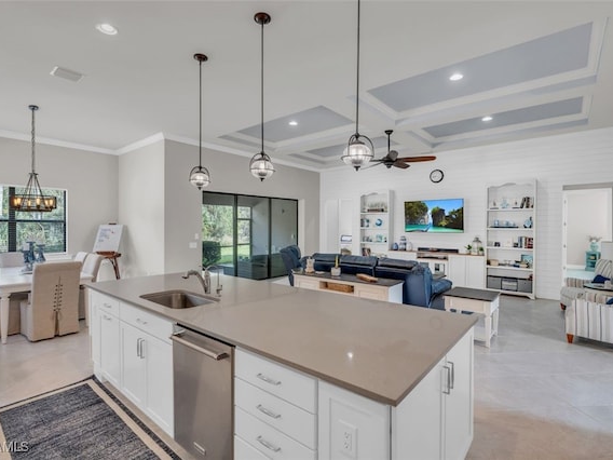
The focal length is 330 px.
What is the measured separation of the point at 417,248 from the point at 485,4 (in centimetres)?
594

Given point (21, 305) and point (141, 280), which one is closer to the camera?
point (141, 280)

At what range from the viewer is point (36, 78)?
375 cm

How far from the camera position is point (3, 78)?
147 inches

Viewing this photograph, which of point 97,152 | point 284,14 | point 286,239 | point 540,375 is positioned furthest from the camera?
point 286,239

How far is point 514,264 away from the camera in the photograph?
671 cm

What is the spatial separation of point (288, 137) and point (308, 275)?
3.39m

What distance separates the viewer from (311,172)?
9.43 metres

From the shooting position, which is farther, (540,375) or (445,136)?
(445,136)

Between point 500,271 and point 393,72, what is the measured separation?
5161mm

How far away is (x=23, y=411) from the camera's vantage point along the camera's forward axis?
255cm

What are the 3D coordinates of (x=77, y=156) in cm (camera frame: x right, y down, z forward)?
(-471, -152, 671)

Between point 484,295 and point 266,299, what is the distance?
9.75 ft

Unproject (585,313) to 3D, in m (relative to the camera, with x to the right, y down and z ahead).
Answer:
(3.23, 0.97, 3.90)

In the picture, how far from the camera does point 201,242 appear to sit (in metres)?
6.67

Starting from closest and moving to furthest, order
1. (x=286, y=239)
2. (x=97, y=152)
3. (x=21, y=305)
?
(x=21, y=305)
(x=97, y=152)
(x=286, y=239)

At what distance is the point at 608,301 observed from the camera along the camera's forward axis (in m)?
3.90

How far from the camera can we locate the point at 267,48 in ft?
10.3

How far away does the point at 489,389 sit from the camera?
2945 mm

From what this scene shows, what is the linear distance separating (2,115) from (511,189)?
908cm

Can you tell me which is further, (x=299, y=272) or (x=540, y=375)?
(x=299, y=272)

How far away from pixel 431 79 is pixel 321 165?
17.3 ft

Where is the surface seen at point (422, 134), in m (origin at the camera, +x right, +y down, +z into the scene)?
(2.27, -1.87, 6.53)
